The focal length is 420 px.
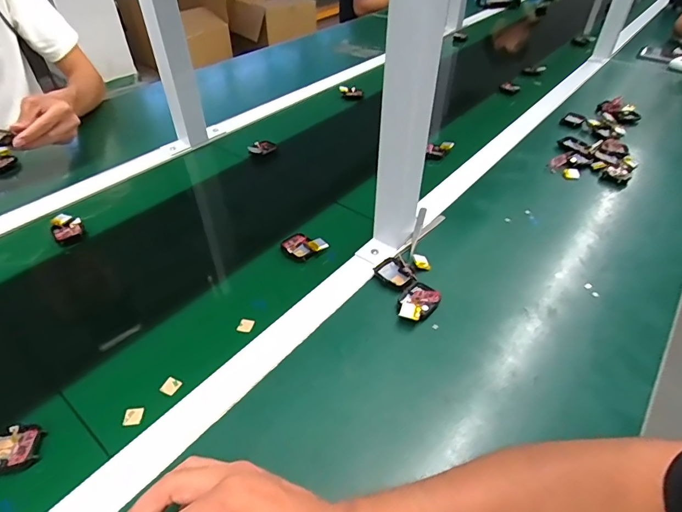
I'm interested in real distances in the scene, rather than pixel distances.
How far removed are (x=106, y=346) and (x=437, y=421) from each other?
80.1cm

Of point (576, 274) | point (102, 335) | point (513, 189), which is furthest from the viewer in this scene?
point (102, 335)

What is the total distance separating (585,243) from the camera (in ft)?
1.821

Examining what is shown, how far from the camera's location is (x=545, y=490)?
270 mm

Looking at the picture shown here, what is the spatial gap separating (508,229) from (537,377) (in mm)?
227

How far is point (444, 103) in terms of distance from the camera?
1.366 m

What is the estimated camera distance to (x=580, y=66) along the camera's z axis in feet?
3.536

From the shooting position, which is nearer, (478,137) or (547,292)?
(547,292)

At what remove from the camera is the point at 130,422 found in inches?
14.91

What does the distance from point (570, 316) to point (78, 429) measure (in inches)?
19.89

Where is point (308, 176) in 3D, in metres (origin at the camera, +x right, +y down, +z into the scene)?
(-0.059, -0.144, 0.760)

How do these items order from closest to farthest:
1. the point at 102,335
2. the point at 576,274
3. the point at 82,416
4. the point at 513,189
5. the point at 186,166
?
the point at 82,416 < the point at 576,274 < the point at 513,189 < the point at 186,166 < the point at 102,335

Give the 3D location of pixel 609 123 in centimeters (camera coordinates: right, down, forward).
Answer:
(49.5, -24.3, 77.4)

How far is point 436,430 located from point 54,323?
881 mm

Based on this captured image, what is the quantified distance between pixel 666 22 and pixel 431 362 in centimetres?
157.3

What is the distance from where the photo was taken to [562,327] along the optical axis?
45.3 cm

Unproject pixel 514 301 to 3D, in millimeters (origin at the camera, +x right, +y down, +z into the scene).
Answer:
(201, 53, 486)

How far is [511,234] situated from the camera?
570 mm

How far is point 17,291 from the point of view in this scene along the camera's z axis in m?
0.866

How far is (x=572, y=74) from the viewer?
3.554 ft

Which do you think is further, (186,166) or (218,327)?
(186,166)

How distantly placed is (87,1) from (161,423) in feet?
7.803

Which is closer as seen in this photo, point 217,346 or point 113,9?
point 217,346
